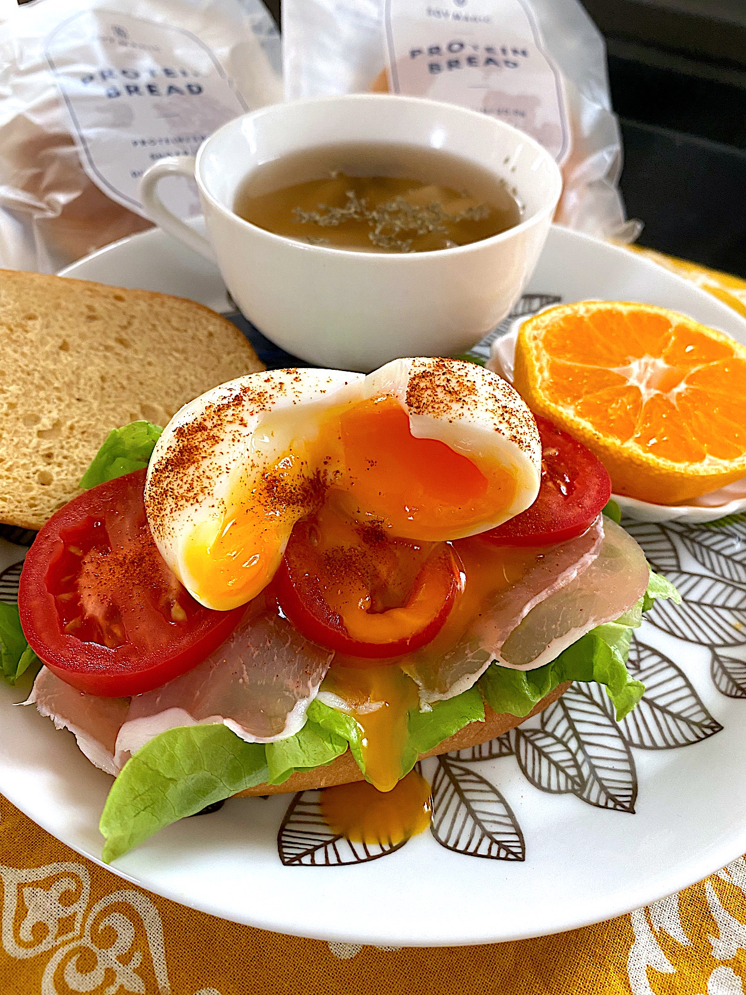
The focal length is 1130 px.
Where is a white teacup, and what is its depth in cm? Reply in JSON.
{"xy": [364, 281], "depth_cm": 28.9}
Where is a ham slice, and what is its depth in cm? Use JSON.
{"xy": [238, 686], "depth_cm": 22.8}
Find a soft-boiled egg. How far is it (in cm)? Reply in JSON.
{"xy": [336, 457], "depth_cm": 24.1}
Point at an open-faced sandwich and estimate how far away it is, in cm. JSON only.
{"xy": [326, 587], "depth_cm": 23.6}
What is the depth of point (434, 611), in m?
0.23
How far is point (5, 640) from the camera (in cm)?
24.6
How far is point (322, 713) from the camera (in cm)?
22.9
